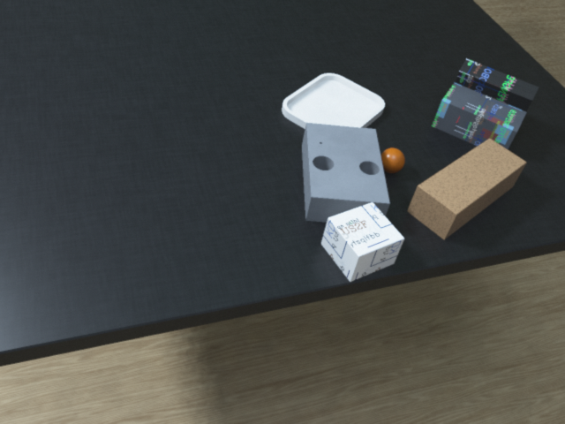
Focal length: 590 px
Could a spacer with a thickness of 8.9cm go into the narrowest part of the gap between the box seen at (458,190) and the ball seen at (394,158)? no
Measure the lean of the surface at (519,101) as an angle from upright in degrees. 17°
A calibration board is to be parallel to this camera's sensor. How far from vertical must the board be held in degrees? 46°
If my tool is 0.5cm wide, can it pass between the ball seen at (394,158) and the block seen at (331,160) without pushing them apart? yes
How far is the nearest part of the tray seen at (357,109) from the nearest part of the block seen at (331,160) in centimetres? 1.3cm
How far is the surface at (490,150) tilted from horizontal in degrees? 0°
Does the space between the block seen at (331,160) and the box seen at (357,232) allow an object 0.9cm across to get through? no
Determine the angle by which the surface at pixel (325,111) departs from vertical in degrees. 90°
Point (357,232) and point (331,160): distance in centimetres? 14.9cm
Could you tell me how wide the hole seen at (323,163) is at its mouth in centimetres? 3.2cm
